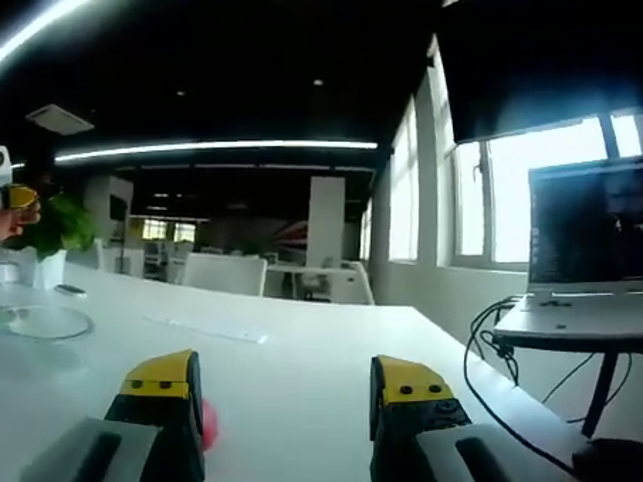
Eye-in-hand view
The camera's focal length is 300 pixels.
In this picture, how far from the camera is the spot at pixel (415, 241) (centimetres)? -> Approximately 284.9 centimetres.
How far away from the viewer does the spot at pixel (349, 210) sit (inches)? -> Approximately 234.5 inches.
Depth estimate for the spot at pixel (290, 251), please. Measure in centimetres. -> Approximately 552.3 centimetres.
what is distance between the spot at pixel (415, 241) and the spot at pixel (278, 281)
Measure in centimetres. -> Approximately 252.6 centimetres.
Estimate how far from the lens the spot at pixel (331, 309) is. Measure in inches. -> Approximately 41.2 inches.
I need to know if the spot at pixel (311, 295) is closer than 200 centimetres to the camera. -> No.
